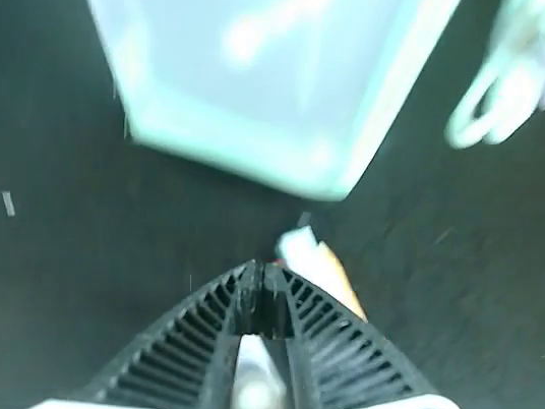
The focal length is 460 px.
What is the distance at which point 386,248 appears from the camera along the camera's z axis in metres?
0.290

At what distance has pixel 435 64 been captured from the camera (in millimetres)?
349

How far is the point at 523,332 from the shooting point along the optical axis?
0.943 feet

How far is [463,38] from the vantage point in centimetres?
36.4

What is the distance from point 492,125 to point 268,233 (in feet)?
0.633

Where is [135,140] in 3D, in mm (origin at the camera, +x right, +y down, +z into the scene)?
(-83, -39, 282)

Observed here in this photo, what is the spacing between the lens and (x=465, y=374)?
0.271 meters

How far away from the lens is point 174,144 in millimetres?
282

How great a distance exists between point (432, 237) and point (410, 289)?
0.130 feet

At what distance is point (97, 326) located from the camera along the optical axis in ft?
0.798

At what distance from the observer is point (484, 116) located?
342 mm

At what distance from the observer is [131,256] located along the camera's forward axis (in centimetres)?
25.9

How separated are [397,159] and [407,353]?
127 millimetres

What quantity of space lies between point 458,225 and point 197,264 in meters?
0.173

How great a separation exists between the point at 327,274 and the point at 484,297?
0.348ft

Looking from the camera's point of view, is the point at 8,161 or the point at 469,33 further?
the point at 469,33

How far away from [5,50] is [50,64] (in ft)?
0.090

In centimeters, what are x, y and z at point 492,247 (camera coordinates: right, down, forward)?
(14.6, 2.9, 30.4)

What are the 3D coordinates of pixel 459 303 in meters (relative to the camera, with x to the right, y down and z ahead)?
(0.116, 0.062, 0.286)

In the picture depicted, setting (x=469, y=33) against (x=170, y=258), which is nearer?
(x=170, y=258)
